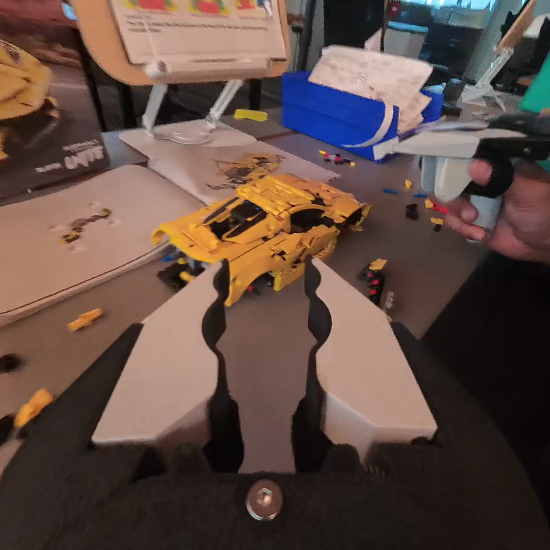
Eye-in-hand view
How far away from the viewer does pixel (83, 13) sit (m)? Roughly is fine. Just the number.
0.37
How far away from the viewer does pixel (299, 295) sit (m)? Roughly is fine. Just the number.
0.31
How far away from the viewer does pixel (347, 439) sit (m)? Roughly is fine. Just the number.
0.07
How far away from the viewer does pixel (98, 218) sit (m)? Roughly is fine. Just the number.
0.36
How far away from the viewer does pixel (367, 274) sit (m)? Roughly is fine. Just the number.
0.32
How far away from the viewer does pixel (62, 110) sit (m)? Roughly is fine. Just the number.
0.40
